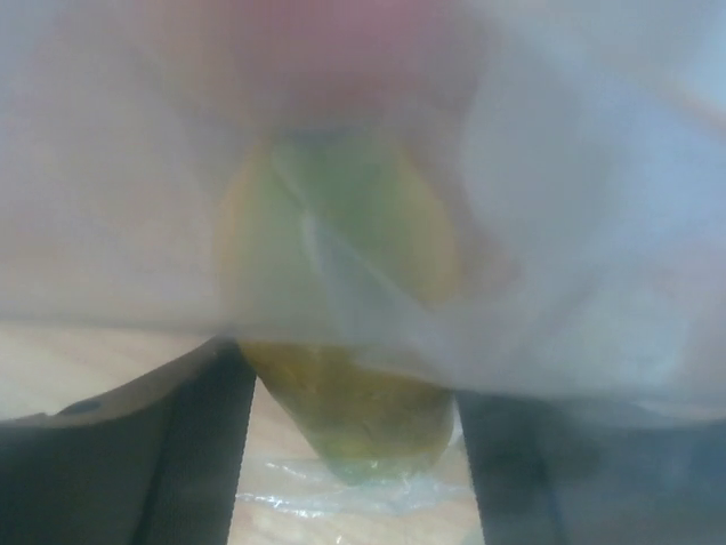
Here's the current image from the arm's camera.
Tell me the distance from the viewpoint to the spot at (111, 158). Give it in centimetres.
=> 14.6 centimetres.
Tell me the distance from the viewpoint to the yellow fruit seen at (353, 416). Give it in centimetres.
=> 12.5 centimetres.
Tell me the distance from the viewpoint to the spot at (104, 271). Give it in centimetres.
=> 15.8 centimetres.
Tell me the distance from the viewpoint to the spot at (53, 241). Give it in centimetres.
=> 15.4 centimetres.
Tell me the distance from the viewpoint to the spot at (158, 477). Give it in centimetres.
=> 7.4 centimetres.
